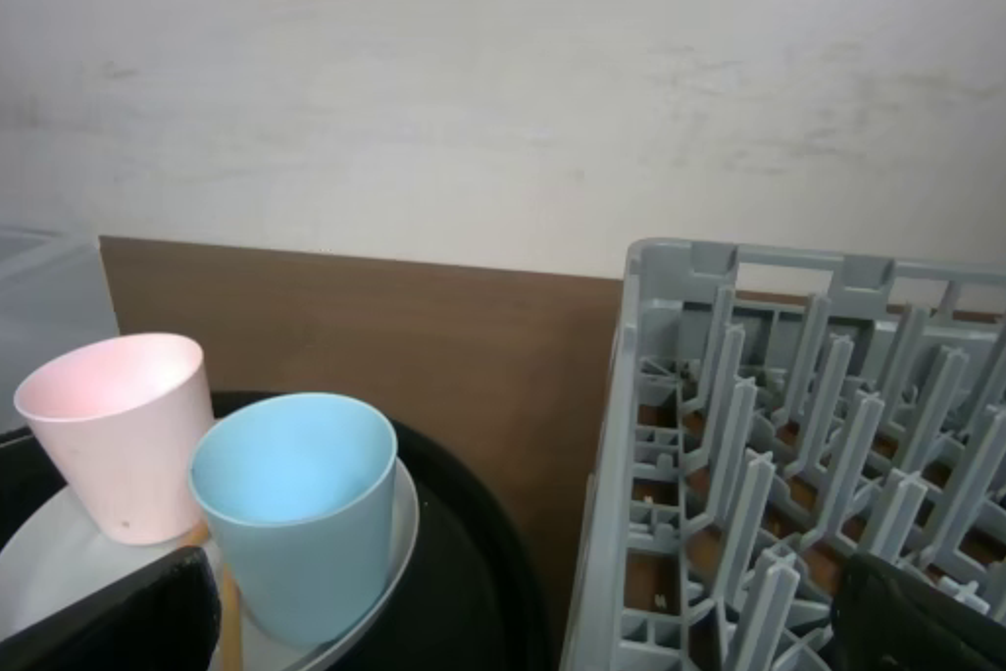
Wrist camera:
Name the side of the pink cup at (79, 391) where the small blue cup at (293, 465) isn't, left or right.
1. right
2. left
2
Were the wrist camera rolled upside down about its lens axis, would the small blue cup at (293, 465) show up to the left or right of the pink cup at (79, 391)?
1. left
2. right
1
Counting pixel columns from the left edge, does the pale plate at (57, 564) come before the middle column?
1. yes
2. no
1
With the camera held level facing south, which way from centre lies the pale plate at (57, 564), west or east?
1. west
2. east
2
